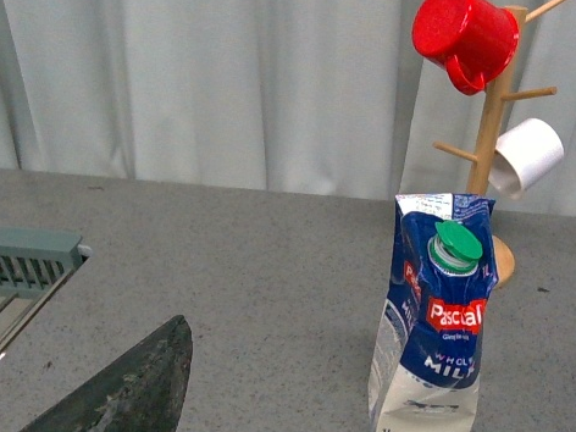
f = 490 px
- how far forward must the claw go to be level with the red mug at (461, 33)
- approx. 0.354 meters
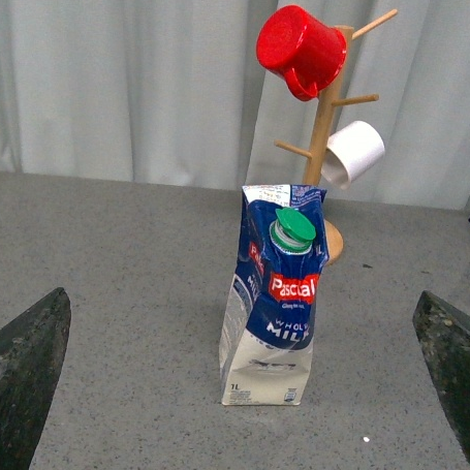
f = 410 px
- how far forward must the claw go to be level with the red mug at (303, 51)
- approx. 0.357 meters
